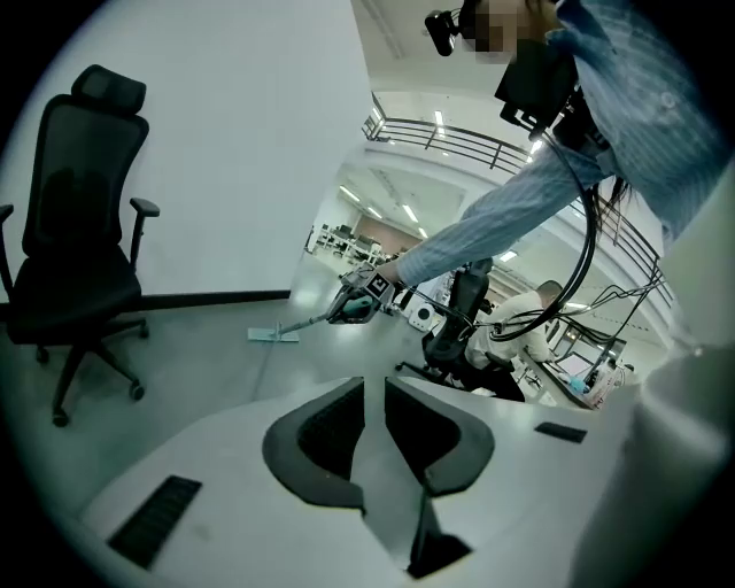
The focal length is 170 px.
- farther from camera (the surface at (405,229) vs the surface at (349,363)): the surface at (405,229)
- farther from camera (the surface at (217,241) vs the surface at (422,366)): the surface at (422,366)
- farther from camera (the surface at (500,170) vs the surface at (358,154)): the surface at (358,154)
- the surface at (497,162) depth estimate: 1.82 m
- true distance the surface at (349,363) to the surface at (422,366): 0.71 m
